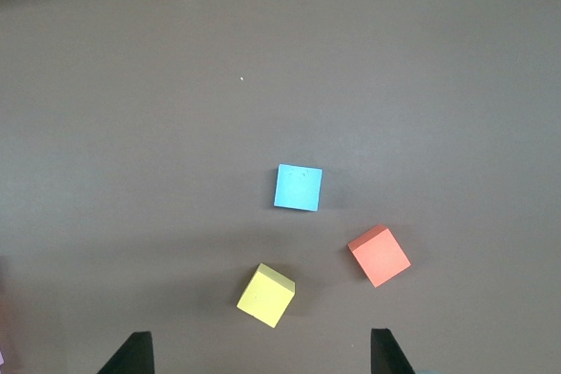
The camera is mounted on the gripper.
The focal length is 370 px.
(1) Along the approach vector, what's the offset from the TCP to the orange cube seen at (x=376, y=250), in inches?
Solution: 14.0
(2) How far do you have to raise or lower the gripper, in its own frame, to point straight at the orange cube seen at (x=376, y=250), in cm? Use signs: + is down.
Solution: 5.1
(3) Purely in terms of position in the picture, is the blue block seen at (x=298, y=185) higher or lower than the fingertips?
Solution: higher
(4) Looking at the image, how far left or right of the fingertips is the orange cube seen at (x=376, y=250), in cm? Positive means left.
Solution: -14.1
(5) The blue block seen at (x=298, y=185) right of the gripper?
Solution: yep
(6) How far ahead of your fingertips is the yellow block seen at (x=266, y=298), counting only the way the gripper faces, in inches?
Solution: 13.6
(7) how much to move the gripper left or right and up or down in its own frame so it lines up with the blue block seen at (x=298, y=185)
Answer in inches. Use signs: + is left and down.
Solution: [-1.2, -1.6]
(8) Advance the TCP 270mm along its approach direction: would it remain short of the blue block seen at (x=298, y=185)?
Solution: yep
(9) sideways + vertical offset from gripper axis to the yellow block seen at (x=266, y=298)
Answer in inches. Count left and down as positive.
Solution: [0.6, 4.6]
